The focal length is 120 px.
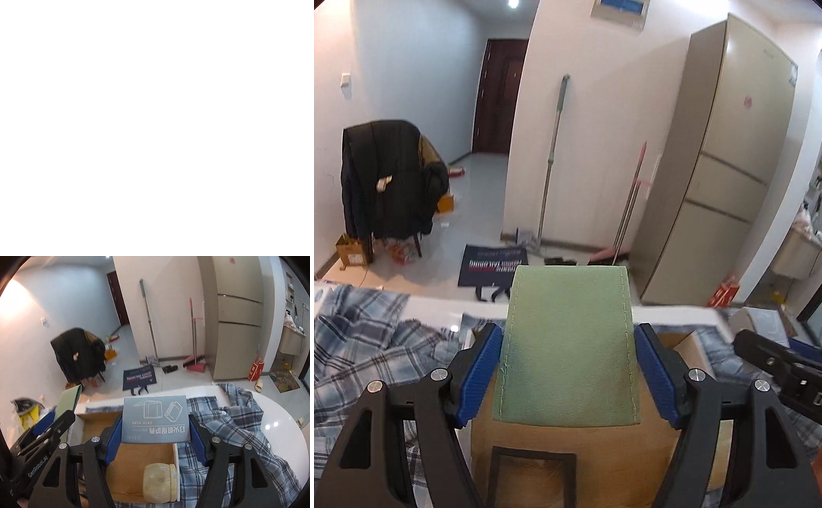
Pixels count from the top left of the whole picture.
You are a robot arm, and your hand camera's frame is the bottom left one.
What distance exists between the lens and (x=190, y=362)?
4.681 ft

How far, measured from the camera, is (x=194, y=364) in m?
1.43

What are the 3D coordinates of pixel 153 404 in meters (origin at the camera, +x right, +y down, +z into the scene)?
(-0.001, 0.019, 0.113)

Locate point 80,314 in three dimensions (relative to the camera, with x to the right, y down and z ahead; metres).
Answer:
(-1.561, -1.493, 1.814)

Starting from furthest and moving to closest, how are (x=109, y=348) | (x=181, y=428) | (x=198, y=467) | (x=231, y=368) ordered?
1. (x=109, y=348)
2. (x=231, y=368)
3. (x=198, y=467)
4. (x=181, y=428)

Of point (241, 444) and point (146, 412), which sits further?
point (241, 444)

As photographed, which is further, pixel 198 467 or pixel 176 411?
pixel 198 467

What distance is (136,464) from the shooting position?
0.649 feet

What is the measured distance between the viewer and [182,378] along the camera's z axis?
4.603 ft

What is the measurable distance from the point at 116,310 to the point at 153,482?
4459 mm

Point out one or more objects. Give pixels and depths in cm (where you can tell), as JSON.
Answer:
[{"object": "open cardboard box", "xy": [134, 467], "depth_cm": 19.3}, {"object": "blue plaid shirt", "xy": [232, 430], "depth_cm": 18.5}, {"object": "white table", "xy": [290, 430]}, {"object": "flat grey box", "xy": [155, 418], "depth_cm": 10.5}, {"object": "pale yellowish jar", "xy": [161, 483], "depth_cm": 11.8}]

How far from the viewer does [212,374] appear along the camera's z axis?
125.4 cm

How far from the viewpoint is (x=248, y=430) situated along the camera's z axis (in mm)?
180

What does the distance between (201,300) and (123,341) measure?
208.3 cm

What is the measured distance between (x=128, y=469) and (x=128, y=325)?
4263 millimetres

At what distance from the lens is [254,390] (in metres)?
1.04

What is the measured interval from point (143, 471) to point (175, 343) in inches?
59.17

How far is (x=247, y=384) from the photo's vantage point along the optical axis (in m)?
1.13
